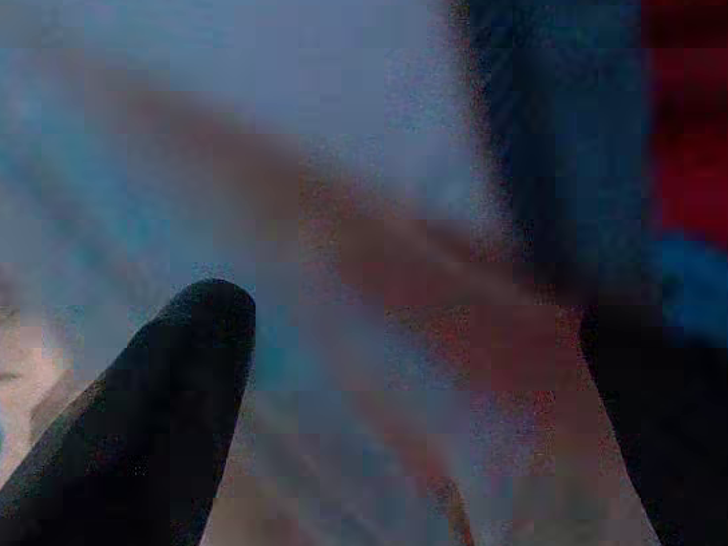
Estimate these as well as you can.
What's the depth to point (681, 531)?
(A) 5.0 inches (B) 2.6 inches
B
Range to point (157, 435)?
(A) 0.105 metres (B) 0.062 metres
B
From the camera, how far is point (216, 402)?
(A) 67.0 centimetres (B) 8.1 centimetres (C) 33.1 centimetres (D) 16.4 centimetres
B
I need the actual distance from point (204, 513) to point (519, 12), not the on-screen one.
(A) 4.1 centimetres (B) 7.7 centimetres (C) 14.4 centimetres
B
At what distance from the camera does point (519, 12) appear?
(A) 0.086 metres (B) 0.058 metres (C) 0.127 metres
B
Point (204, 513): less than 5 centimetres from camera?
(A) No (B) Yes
A
